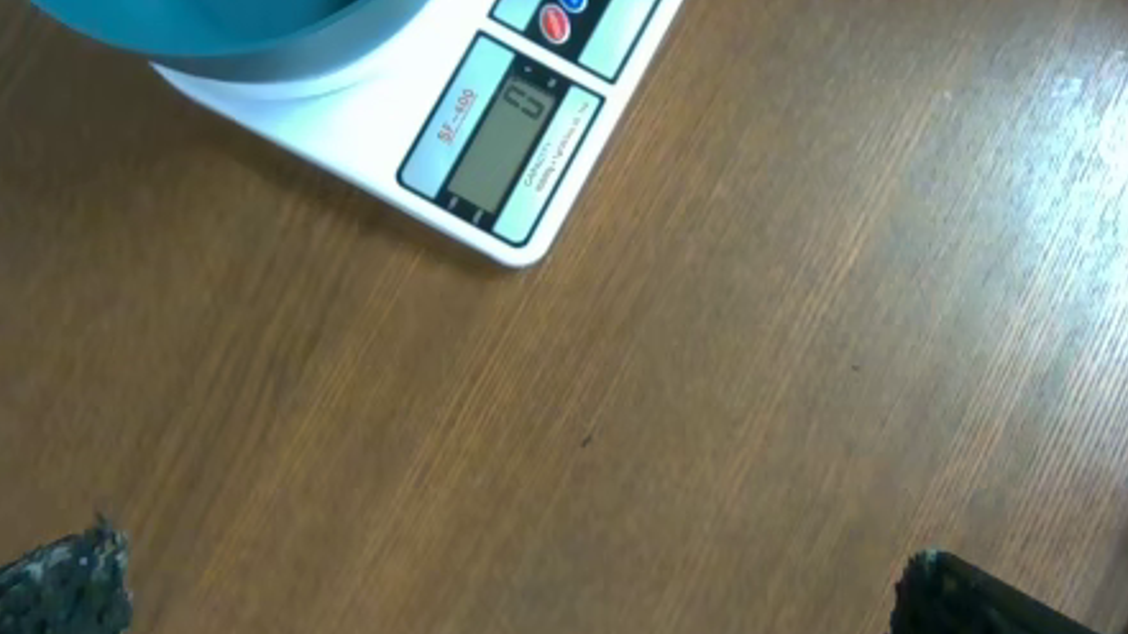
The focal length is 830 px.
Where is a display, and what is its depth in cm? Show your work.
Position in the image: (484, 175)
Edges: (470, 200), (533, 86)
Size in pixels = √((533 − 470)² + (200 − 86)²) = 130 px
Actual size ≈ 5.1 cm
Distance = focal length × actual size ÷ size in pixels = 830 × 5.1 ÷ 130 = 32.6 cm
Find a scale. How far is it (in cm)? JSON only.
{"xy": [461, 123], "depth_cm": 31.5}
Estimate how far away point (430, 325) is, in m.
0.324
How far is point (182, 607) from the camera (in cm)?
31.1
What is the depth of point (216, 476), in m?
0.318
